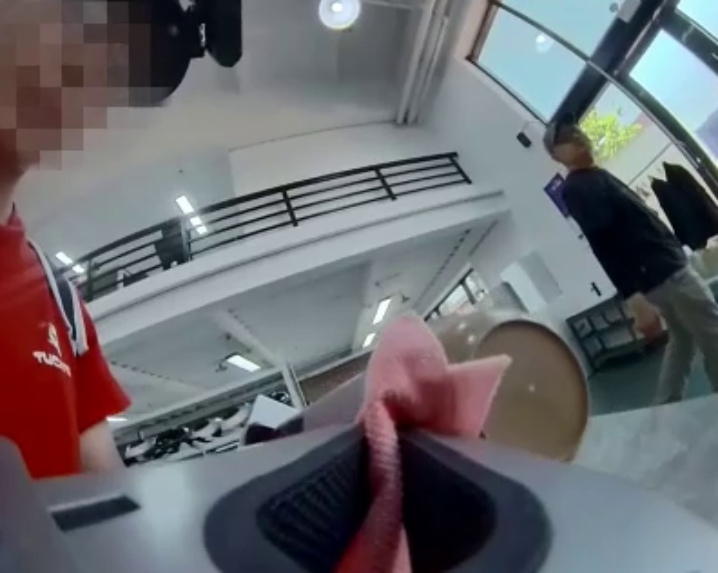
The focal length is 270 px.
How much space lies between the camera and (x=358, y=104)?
14.376ft

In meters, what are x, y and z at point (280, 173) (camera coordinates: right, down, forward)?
(-1.173, -1.652, 3.804)

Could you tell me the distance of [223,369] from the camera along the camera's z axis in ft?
13.70

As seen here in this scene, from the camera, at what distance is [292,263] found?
9.304 ft

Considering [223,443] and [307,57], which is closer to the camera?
[223,443]

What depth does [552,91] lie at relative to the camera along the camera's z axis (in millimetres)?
2342

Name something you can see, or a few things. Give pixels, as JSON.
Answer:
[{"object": "bowl", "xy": [521, 381]}, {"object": "cloth", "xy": [388, 505]}]

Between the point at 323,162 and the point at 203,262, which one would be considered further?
the point at 323,162

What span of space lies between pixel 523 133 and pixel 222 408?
182.66 inches

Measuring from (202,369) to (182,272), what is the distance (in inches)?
103.12

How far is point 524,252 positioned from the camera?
132.25 inches

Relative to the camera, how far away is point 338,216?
9.956ft

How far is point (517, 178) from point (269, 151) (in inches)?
145.87

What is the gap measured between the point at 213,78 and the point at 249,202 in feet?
8.21

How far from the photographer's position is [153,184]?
15.653ft

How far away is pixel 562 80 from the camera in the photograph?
2.15 m

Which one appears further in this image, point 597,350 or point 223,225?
point 223,225

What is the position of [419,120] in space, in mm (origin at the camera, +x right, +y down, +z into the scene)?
(1044, -3009, 4405)
